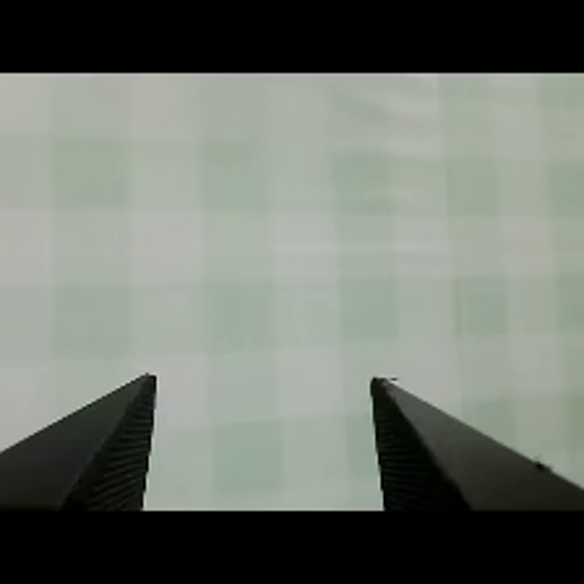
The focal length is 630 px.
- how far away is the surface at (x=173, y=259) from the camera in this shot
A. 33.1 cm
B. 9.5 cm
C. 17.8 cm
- A
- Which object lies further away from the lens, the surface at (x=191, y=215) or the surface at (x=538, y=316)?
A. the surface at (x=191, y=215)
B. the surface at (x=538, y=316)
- B
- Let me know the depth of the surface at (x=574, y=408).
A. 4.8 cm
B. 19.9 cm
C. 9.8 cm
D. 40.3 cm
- D
